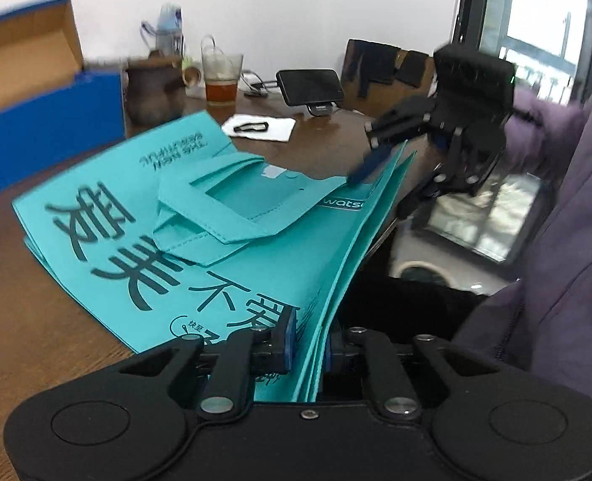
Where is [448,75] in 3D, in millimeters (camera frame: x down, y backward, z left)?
(-140, -216, -128)

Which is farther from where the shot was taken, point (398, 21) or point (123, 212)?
point (398, 21)

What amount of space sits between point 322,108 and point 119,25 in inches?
21.92

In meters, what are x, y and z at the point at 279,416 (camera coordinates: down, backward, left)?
(0.036, -0.057, 0.004)

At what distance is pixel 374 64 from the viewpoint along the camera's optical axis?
1011mm

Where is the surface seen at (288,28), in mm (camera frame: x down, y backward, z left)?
(-742, -914, 34)

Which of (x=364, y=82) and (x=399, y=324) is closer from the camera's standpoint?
(x=399, y=324)

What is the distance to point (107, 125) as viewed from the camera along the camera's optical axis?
35.1 cm

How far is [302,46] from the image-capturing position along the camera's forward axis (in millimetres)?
1006

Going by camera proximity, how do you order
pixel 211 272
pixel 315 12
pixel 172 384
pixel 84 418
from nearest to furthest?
pixel 84 418
pixel 172 384
pixel 211 272
pixel 315 12

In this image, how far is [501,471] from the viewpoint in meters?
0.03

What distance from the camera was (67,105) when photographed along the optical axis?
284 mm

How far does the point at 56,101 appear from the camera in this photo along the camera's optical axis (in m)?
0.27

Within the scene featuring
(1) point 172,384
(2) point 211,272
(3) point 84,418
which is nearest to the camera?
(3) point 84,418

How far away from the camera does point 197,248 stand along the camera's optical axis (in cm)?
19.8

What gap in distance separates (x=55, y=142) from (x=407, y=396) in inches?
17.00

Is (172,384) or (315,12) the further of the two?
(315,12)

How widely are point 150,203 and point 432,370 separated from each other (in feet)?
0.75

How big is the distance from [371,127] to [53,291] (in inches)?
11.03

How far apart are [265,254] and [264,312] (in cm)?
4.8

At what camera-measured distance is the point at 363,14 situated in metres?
1.00

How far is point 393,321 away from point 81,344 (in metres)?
0.36

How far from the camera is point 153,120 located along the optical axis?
1.359 ft
